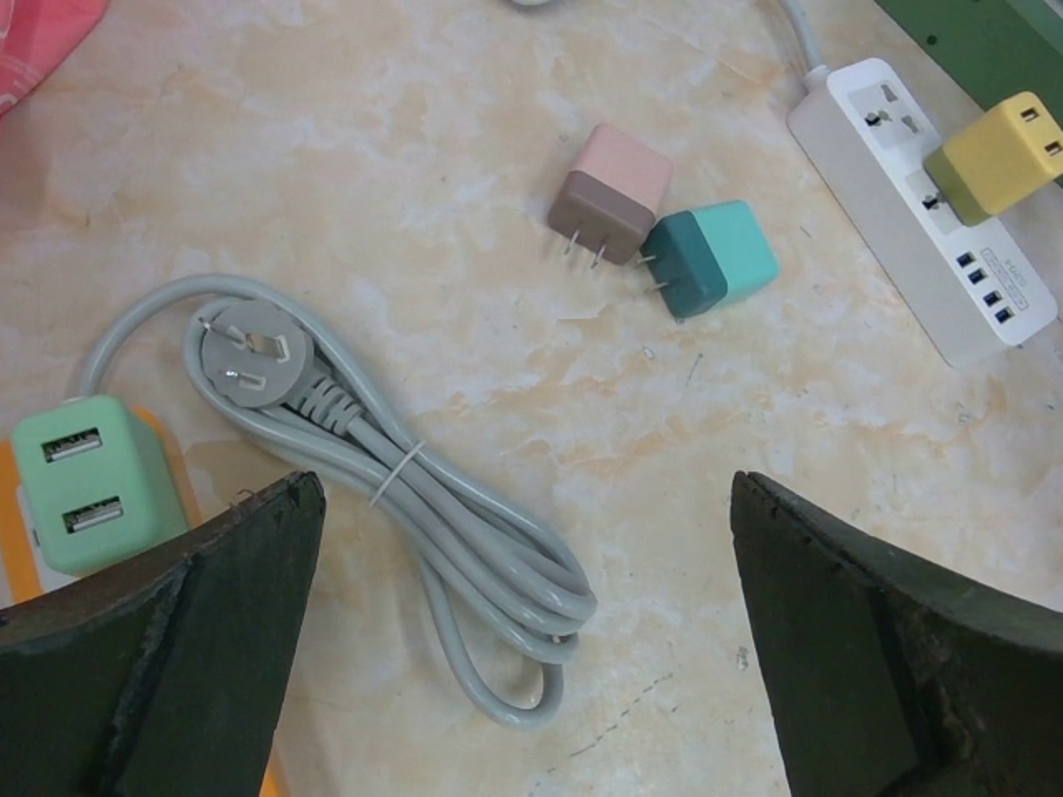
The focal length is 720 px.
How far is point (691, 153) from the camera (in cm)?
35.0
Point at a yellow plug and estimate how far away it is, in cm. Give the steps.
Position in the image: (990, 166)
Edges: (975, 122), (1027, 197)
Size in pixels = √((1027 − 975)² + (197 − 122)²) = 91 px
Physical size ≈ 4.0 cm
Distance = focal length × physical size ÷ size in pixels = 720 × 4.0 ÷ 91 = 31.6 cm
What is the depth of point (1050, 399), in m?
0.366
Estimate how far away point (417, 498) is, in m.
0.235
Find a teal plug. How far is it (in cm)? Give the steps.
Position in the image: (706, 249)
Edges: (656, 279), (762, 232)
Size in pixels = √((762 − 656)² + (279 − 232)²) = 116 px
Physical size ≈ 5.1 cm
Distance = focal length × physical size ÷ size in pixels = 720 × 5.1 ÷ 116 = 31.7 cm
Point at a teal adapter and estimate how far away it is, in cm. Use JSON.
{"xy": [90, 452], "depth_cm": 17.0}
